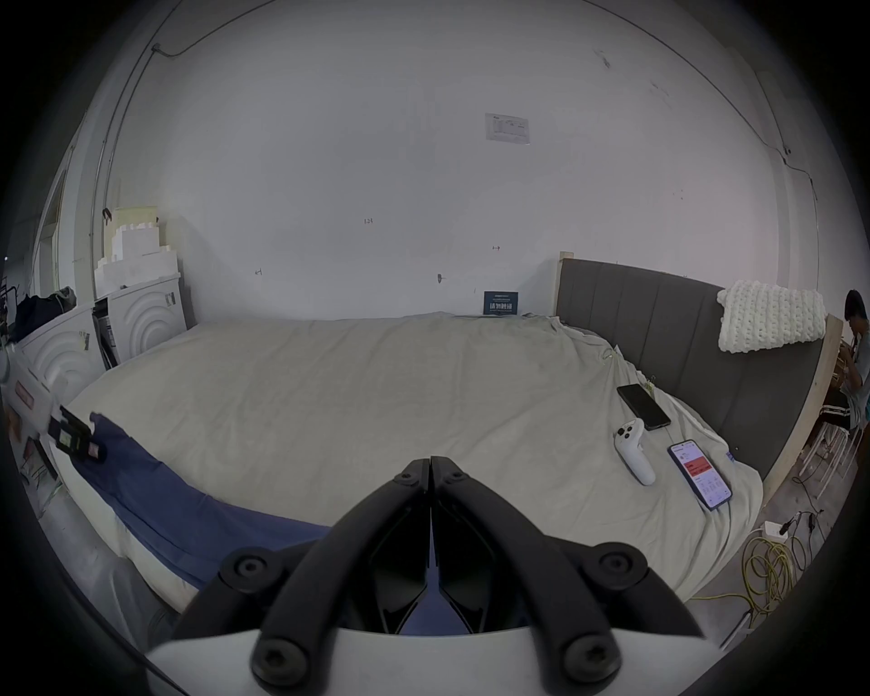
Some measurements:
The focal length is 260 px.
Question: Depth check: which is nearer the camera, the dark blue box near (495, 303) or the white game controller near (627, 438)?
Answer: The white game controller

